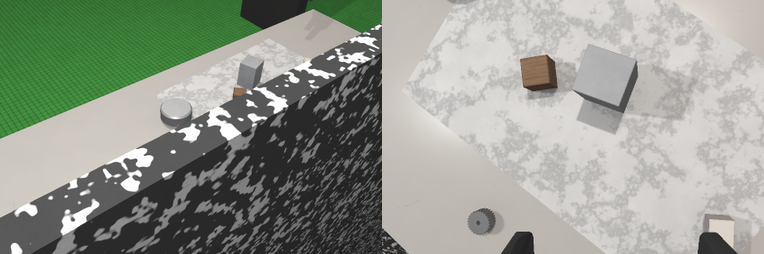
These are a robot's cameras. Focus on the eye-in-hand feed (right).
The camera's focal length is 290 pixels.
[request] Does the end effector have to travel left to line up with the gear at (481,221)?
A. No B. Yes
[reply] B
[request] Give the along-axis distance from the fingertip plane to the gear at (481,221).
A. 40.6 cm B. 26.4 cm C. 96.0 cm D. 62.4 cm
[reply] B
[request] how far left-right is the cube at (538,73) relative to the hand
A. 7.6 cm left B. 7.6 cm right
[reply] A
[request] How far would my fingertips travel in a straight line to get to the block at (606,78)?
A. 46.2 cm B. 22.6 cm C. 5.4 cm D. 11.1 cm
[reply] B
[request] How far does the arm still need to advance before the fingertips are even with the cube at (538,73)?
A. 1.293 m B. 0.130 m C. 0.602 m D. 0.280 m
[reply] D
